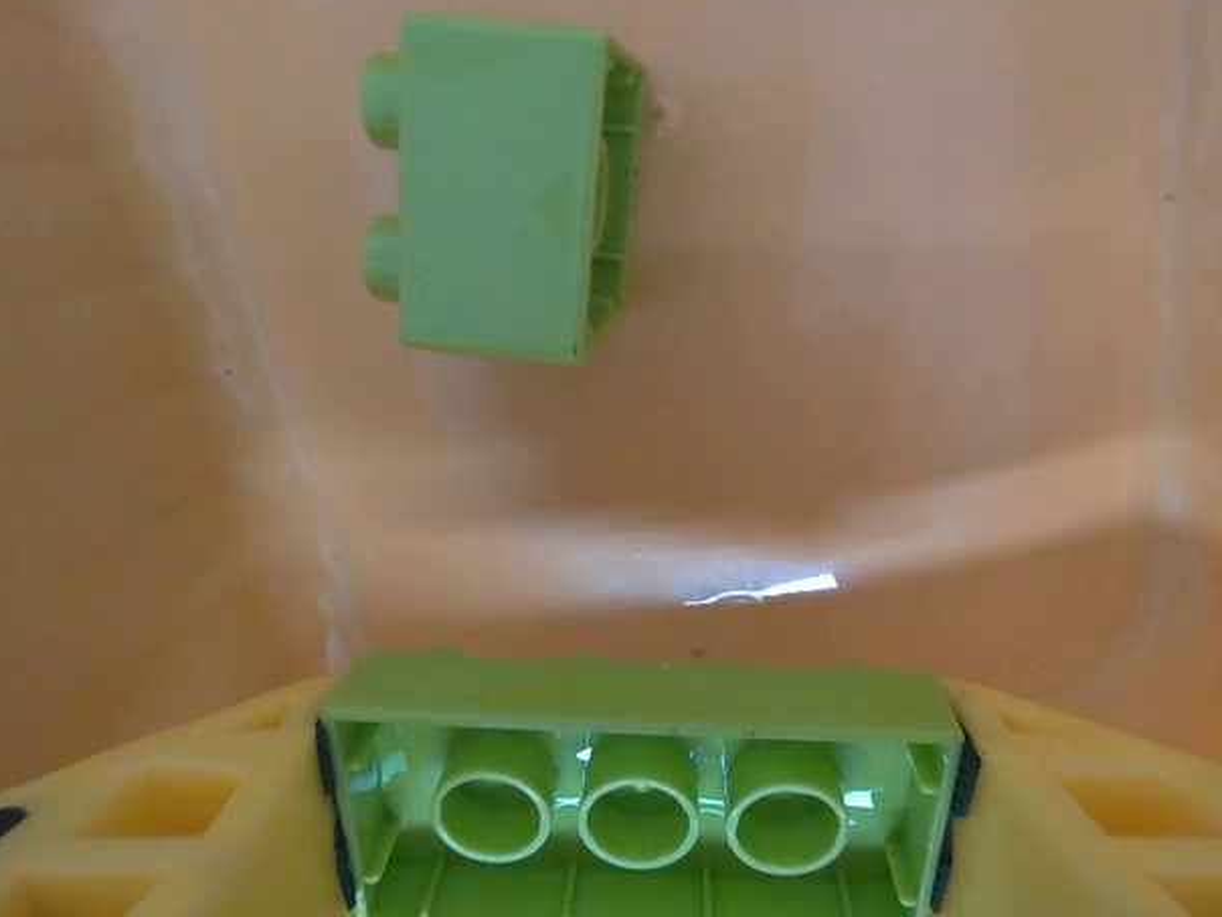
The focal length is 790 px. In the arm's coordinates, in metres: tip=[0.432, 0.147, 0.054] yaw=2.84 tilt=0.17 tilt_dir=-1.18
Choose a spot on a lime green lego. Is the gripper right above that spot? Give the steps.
Lime green lego: pixel (638, 784)
Spot straight below the gripper: (652, 722)
Gap right in the image ~ 0.001 m
Gap up in the image ~ 0.007 m (measured parallel to the ground, though from here the point appears below the landing spot)
Image right, in the arm's axes = (cos(yaw), sin(yaw)) = (cos(2.84), sin(2.84)) = (-0.955, 0.297)
Image up, in the arm's axes = (-sin(yaw), cos(yaw)) = (-0.297, -0.955)
Move = gap right * image right + gap up * image up = 0.001 * (-0.955, 0.297) + 0.007 * (-0.297, -0.955) = (-0.003, -0.006) m
Target = tip + move = (0.432, 0.147) + (-0.003, -0.006) = (0.429, 0.141) m
Length of the move = sqrt((-0.003)**2 + (-0.006)**2) = 0.007 m
Lined up (within 0.02 m)? 0.007 < 0.02, so yes
